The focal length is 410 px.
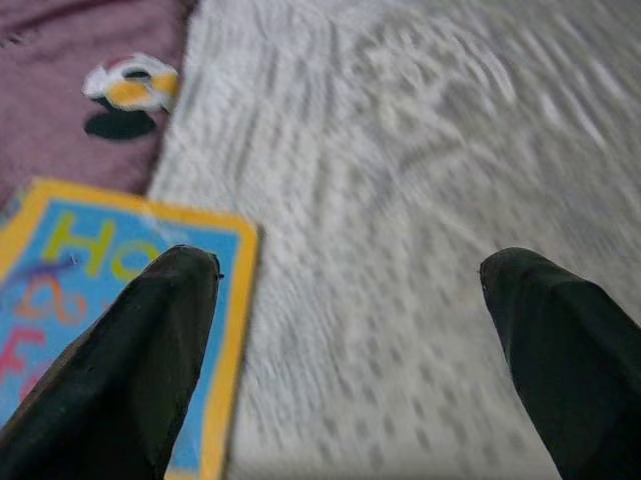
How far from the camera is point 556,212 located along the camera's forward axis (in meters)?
0.341

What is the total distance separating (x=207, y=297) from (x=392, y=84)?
1.367 ft

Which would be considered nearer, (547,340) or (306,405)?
(547,340)

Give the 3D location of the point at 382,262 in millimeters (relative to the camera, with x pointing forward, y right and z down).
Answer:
(305, 45, 18)

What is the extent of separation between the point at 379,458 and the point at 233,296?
0.433 feet

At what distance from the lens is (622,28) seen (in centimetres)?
55.8

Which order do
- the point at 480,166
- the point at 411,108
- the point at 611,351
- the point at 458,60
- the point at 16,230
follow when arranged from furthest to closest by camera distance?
1. the point at 458,60
2. the point at 411,108
3. the point at 480,166
4. the point at 16,230
5. the point at 611,351

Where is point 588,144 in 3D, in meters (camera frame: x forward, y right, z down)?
(0.399, 0.259, -0.092)

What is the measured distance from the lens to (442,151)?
38.4 cm

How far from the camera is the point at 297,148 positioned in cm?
38.1

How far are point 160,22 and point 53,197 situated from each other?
0.291 metres

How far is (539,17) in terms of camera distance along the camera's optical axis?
0.571 m

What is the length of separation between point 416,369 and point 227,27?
0.474 meters

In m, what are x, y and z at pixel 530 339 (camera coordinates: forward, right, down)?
(0.083, 0.042, 0.021)

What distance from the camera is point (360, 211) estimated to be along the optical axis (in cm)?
33.5

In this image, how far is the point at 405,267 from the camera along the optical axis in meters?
0.303

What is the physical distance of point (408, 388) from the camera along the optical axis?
0.249m

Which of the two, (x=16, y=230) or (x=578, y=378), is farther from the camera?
(x=16, y=230)

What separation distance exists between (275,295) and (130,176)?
16.1 cm

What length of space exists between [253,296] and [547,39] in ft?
1.691

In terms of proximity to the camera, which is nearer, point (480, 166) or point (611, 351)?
point (611, 351)

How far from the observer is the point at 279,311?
27.8 centimetres

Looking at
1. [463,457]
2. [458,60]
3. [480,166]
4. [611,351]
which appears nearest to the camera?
[611,351]
